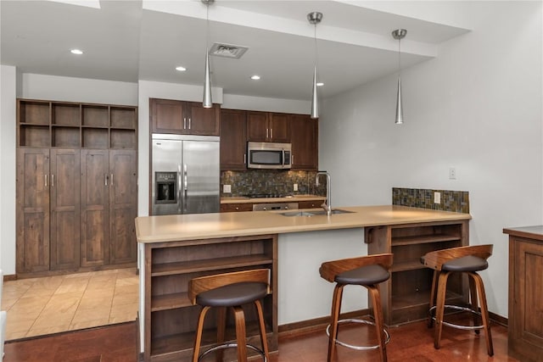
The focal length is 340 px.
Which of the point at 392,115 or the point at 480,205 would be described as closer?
the point at 480,205

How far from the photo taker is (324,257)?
277 centimetres

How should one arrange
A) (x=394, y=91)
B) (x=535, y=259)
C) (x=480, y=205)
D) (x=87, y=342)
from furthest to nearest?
1. (x=394, y=91)
2. (x=480, y=205)
3. (x=87, y=342)
4. (x=535, y=259)

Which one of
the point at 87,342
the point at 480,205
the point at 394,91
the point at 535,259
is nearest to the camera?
the point at 535,259

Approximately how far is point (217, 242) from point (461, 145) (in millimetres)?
2505

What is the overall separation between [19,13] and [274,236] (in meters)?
2.74

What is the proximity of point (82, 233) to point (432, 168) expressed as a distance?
438 cm

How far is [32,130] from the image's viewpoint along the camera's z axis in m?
4.53

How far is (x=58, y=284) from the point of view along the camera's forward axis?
4000mm

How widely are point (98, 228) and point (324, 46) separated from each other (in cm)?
367

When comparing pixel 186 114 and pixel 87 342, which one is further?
pixel 186 114

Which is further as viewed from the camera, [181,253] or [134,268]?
[134,268]

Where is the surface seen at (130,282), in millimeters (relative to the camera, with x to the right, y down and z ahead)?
(-1691, 1219, 4051)

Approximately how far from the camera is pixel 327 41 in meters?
3.07

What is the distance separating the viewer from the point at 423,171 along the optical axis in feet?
12.0

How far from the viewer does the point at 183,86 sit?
453 centimetres

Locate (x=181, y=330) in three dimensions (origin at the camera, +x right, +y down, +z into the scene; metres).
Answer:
(-0.65, 1.07, 2.42)

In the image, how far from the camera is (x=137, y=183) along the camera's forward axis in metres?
4.54

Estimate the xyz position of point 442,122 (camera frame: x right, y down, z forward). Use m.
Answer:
(1.73, -0.59, 3.43)

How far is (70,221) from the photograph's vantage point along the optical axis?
4.44 meters

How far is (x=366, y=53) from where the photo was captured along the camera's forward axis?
3.39m

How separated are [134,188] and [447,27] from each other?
13.6ft

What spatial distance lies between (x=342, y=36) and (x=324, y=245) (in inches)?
74.5
